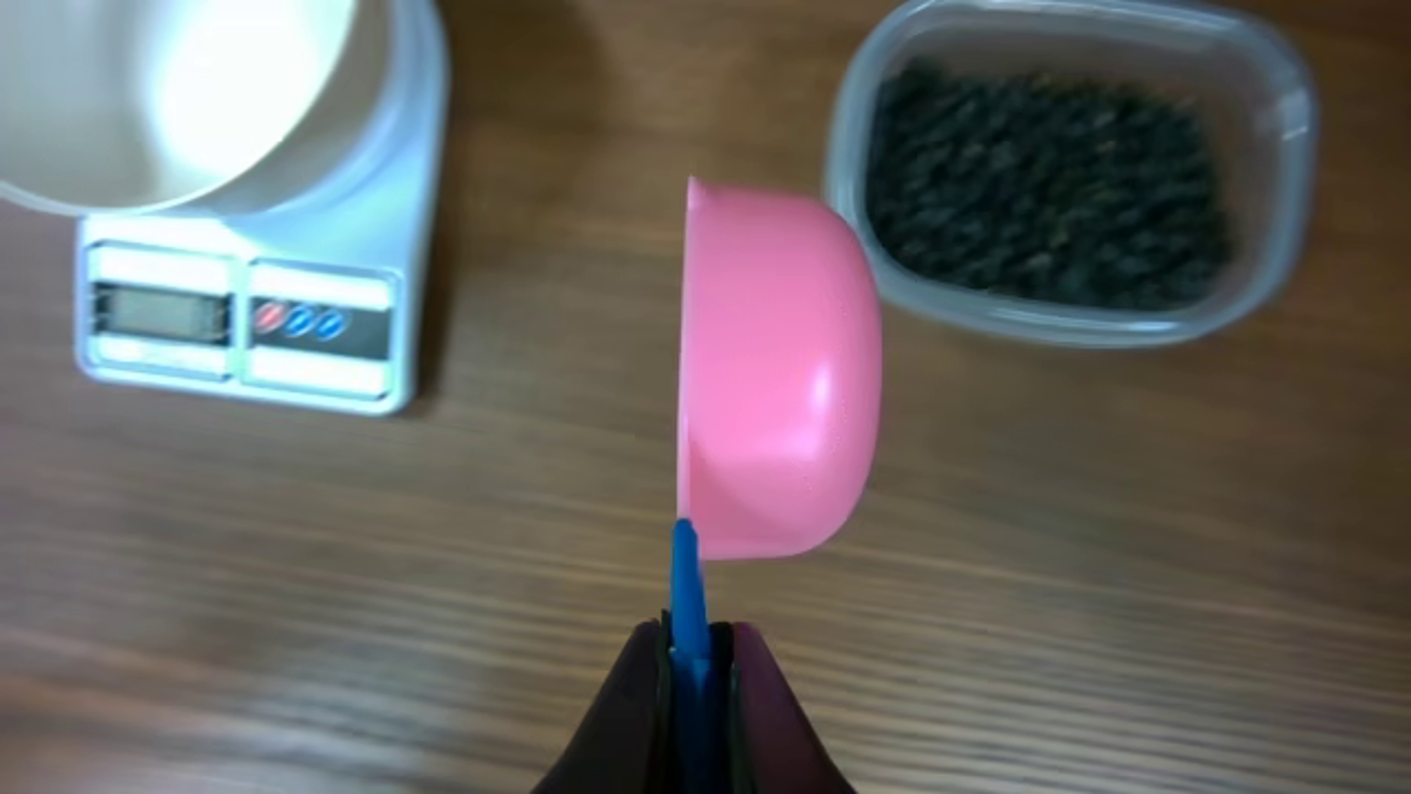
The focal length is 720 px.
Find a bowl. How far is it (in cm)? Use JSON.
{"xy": [1193, 51], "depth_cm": 25.5}
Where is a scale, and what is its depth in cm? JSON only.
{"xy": [252, 307], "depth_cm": 31.3}
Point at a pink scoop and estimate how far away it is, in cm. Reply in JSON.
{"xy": [781, 323], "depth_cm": 11.4}
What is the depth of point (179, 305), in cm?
31.5
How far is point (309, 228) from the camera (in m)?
0.309
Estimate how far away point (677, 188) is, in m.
0.327
